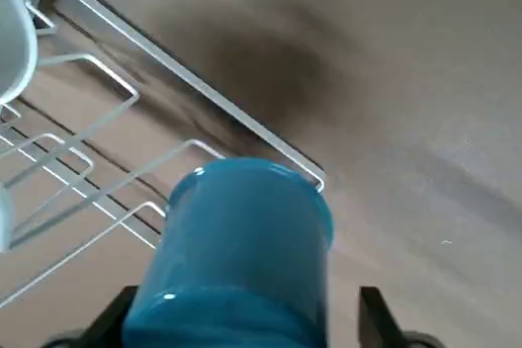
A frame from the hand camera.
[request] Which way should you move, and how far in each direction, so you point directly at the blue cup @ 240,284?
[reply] Left 1 mm; up 25 mm.
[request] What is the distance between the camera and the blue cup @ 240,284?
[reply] Approx. 106 mm.
